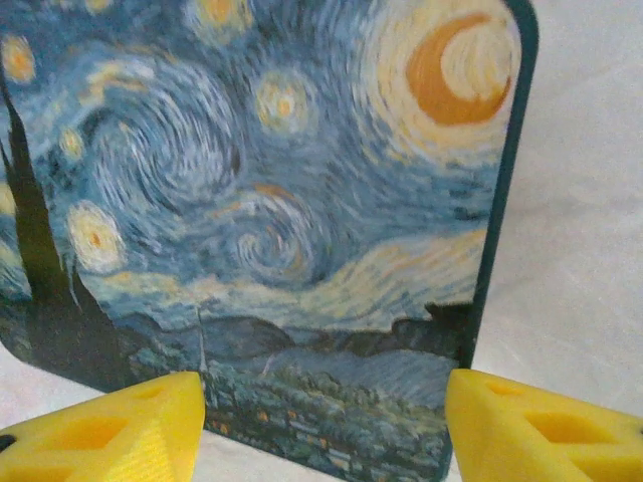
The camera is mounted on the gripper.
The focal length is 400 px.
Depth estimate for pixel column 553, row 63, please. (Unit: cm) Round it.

13 cm

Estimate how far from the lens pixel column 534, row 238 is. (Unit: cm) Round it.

15 cm

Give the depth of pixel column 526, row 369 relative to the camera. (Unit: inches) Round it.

6 in

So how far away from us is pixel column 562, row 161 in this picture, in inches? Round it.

5 in

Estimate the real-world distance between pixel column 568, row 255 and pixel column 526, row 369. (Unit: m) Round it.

0.05 m

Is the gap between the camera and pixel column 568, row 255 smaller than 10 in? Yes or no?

yes

